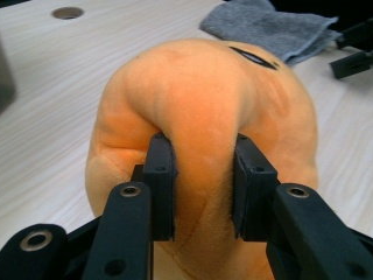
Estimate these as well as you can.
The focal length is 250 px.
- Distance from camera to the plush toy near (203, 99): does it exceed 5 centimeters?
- Yes
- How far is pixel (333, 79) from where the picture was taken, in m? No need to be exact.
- 0.34 meters
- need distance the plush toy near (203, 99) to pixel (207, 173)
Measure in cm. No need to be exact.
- 3 centimeters
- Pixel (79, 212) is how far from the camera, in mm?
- 184 millimeters
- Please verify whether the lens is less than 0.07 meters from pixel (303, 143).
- No
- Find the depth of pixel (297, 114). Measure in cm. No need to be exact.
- 14 centimeters
